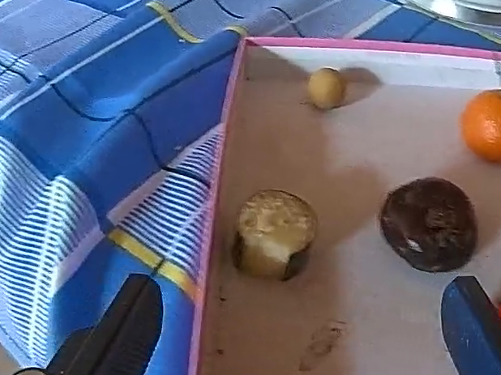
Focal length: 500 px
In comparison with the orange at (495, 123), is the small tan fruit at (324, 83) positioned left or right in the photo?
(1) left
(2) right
(1) left
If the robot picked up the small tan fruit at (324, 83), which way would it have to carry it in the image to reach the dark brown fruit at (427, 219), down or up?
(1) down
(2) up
(1) down
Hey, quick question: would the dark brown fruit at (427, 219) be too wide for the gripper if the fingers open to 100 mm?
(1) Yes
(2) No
(2) No
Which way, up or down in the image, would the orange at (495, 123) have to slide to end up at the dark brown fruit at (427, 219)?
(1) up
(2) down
(2) down
